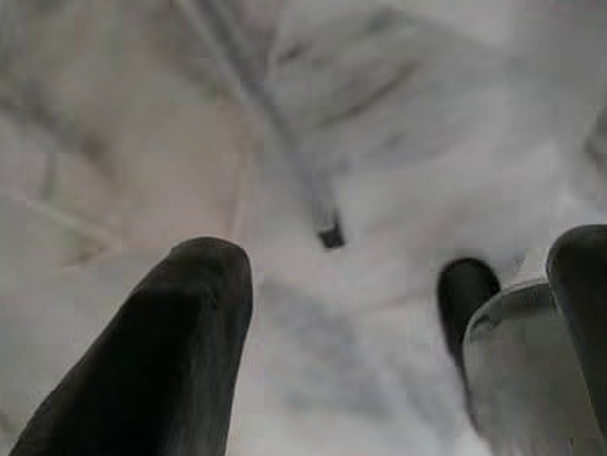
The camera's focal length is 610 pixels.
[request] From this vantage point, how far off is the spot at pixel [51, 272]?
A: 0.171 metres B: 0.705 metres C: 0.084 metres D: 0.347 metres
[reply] B
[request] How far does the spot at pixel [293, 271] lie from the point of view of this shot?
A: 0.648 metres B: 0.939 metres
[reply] A
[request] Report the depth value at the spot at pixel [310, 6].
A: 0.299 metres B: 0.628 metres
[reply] B
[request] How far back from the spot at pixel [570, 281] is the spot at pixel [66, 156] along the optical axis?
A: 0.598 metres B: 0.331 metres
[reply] A
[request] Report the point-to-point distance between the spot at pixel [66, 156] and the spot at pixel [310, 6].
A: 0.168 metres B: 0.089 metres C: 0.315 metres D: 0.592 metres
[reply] C
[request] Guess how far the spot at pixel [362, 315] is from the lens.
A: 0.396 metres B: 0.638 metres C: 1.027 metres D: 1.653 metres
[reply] B
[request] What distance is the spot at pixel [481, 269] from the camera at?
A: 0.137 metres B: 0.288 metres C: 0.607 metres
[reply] C
